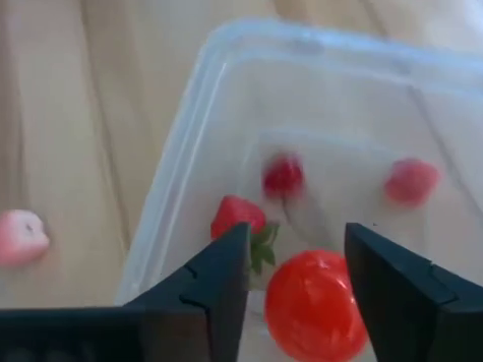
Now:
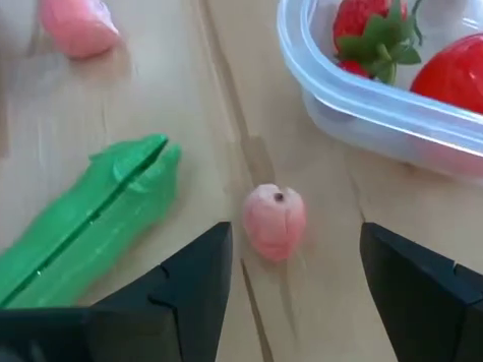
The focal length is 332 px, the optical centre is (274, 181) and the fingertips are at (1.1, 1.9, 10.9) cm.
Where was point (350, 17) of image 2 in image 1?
[226, 218]
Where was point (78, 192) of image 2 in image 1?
out of view
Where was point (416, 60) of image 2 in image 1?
[272, 261]
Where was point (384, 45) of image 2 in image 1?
[250, 243]
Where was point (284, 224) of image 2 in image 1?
out of view
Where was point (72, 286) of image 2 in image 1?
out of view
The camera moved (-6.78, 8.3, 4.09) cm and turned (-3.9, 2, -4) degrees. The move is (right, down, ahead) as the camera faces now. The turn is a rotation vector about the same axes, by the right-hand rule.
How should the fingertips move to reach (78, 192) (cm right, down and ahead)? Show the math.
Match in image 1: out of view, so can't triangulate
Depth by eye ≈ 11.6 cm
Right of the camera = (x − centre x) × depth ÷ focal length = (78 − 274) × 11.6 ÷ 332 = -6.8 cm
Down from the camera = (y − centre y) × depth ÷ focal length = (192 − 181) × 11.6 ÷ 332 = 0.4 cm
Offset = (right, down, depth) − fingertips = (-6.8, 0.4, 11.6) − (1.1, 1.9, 10.9) = (-7.9, -1.5, 0.7) cm
If I closed now, would that point be between the fingertips? no
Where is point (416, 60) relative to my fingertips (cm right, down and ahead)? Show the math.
Match in image 1: (272, 261)
Lens distortion: small
With the camera's turn undone = (272, 261) rotated by (3.9, -2, 4) degrees = (256, 237)
Disparity in y = 237 − 60 = 177 px
Pixels from centre = 237 − 181 = 56 px
Depth = (focal length × move down − pixels from centre × move ahead) ÷ disparity = (332 × 8.3 − 56 × 4.09) ÷ 177 = (2755.6 − 229.04) ÷ 177 = 2526.56 ÷ 177 = 14.3 cm
Right of the camera = (x − centre x) × depth ÷ focal length = (416 − 274) × 14.3 ÷ 332 = 6.1 cm
Down from the camera = (y − centre y) × depth ÷ focal length = (60 − 181) × 14.3 ÷ 332 = -5.2 cm
Offset = (right, down, depth) − fingertips = (6.1, -5.2, 14.3) − (1.1, 1.9, 10.9) = (5.0, -7.1, 3.4) cm
If I closed now, would that point be between the fingertips? no
